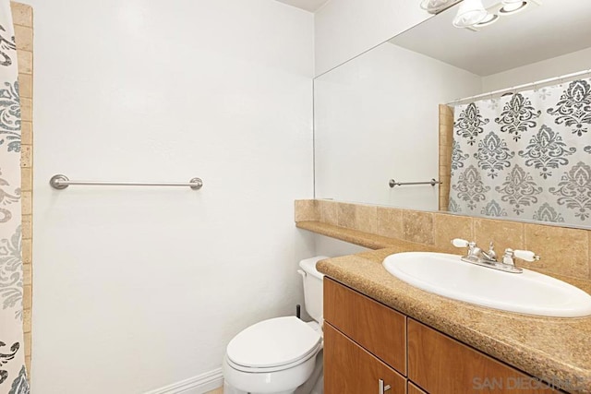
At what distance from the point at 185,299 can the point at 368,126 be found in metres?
1.39

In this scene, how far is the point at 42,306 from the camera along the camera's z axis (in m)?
1.25

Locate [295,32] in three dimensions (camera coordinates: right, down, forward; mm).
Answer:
(-3, -1067, 1882)

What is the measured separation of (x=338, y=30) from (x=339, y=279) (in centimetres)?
152

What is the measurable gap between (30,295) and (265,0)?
1.94 meters

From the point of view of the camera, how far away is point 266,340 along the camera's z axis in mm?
1357

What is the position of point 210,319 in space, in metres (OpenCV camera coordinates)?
(-0.48, 0.69, 1.64)

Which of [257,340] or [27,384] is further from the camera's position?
[257,340]

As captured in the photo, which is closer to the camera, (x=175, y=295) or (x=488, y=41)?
(x=488, y=41)

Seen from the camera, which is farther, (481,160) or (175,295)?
(175,295)

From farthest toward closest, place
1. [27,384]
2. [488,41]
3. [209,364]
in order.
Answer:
[209,364] → [488,41] → [27,384]

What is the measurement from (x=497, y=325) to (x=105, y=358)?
5.29 feet

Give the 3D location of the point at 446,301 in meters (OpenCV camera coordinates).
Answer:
(0.37, 0.26, 0.72)

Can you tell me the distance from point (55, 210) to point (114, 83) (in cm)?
63

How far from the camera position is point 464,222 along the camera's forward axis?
1.16 meters

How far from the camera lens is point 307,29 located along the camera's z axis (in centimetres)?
194

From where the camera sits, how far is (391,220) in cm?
146

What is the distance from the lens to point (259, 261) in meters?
1.79

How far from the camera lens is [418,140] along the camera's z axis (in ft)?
4.49

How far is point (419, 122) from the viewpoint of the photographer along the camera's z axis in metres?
1.36

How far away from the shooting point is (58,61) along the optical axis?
1.25 meters

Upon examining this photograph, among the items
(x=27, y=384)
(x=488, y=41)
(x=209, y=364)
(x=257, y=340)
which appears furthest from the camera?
(x=209, y=364)

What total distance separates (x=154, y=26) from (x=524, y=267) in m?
1.89
